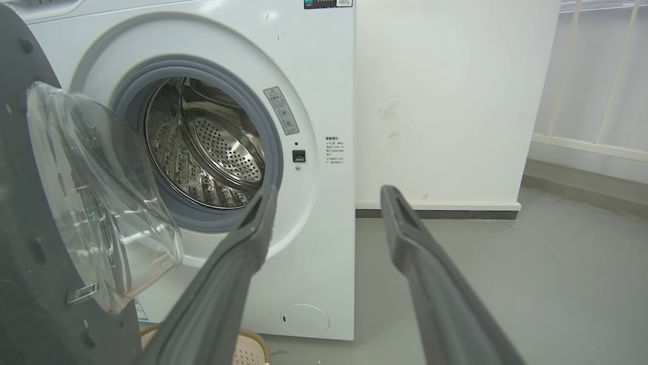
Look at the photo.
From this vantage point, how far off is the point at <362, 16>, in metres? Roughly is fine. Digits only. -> 0.85
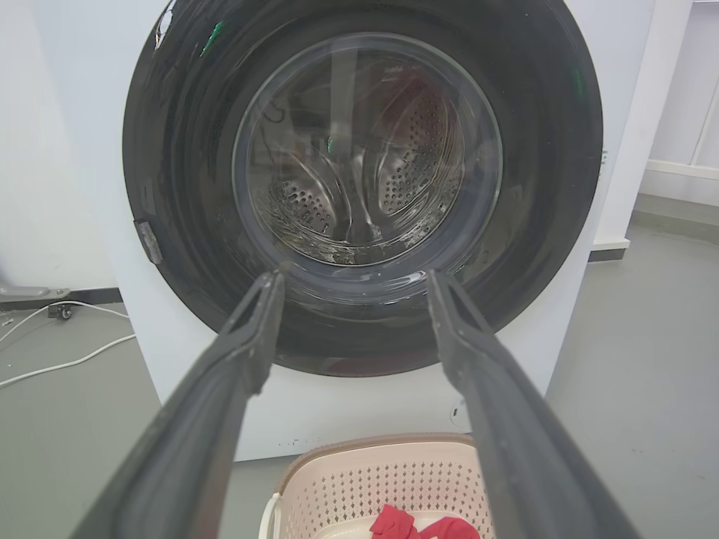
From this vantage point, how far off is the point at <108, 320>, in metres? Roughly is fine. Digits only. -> 1.04
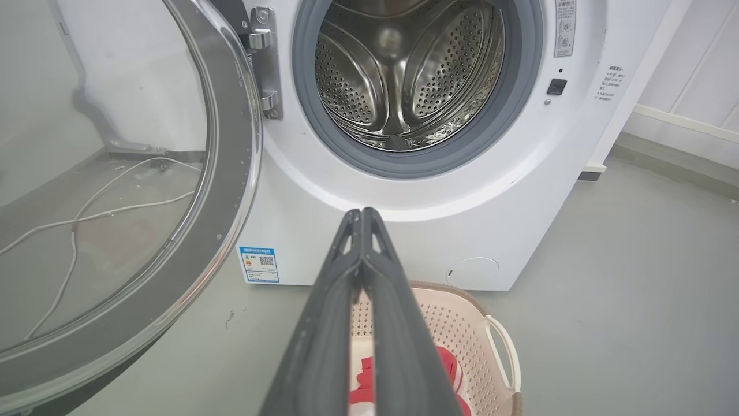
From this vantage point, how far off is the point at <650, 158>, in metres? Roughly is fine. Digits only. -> 1.35
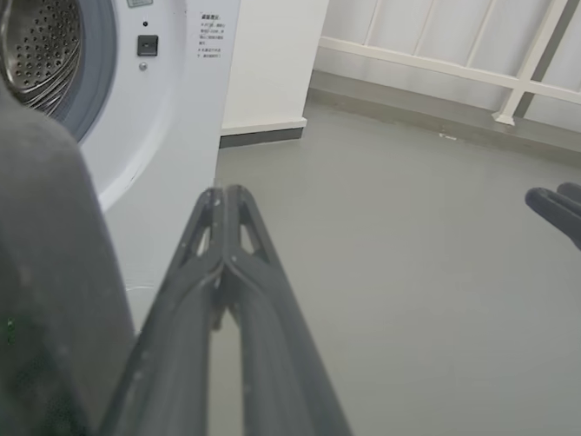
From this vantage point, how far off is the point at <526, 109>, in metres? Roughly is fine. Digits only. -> 1.62
